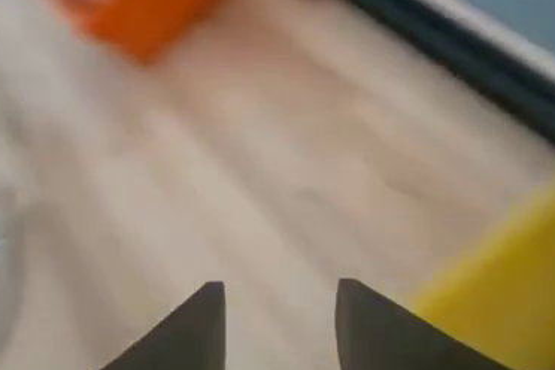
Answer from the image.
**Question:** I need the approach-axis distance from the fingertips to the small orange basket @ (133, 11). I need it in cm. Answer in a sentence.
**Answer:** In the pointing direction, the distance still to close between the jaws and the small orange basket is 25.3 cm.

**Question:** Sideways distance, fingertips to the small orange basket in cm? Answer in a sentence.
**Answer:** The left-right offset of the small orange basket with respect to the end effector is 8.1 cm to the left.

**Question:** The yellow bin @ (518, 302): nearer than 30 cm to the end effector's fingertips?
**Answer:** yes

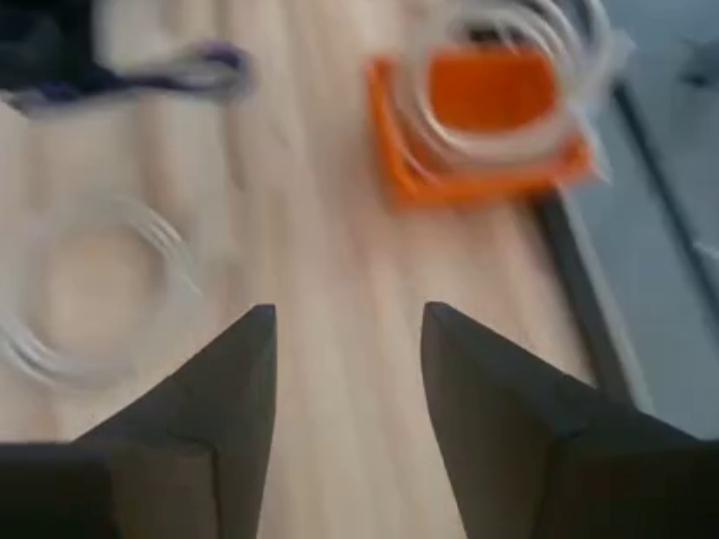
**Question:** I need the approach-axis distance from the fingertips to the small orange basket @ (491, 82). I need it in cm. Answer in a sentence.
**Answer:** In the pointing direction, the distance still to close between the jaws and the small orange basket is 39.0 cm.

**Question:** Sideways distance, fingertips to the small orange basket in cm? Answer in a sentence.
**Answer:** The left-right offset of the small orange basket with respect to the end effector is 14.8 cm to the right.

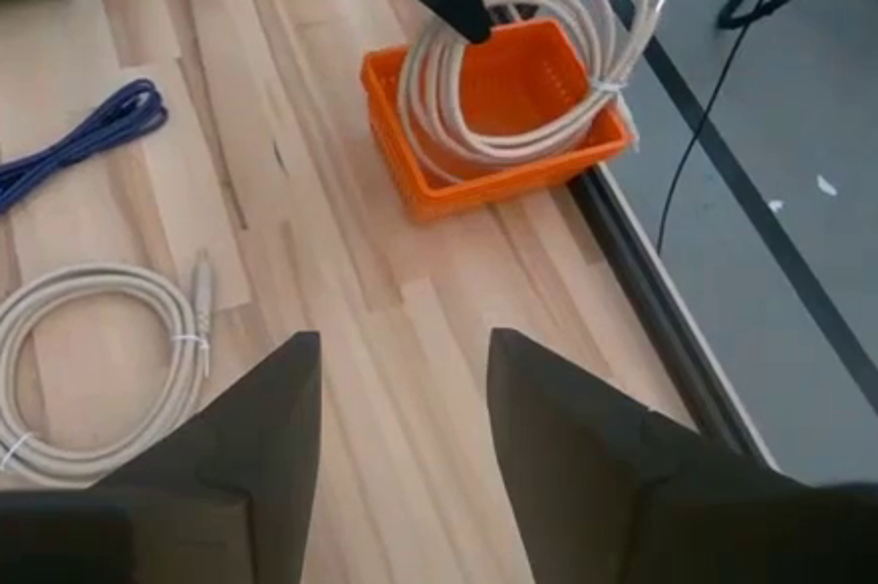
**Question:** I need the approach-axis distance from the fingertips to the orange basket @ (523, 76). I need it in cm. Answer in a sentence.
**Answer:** In the pointing direction, the distance still to close between the jaws and the orange basket is 41.5 cm.

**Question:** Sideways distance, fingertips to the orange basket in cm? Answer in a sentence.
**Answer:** The left-right offset of the orange basket with respect to the end effector is 12.2 cm to the right.

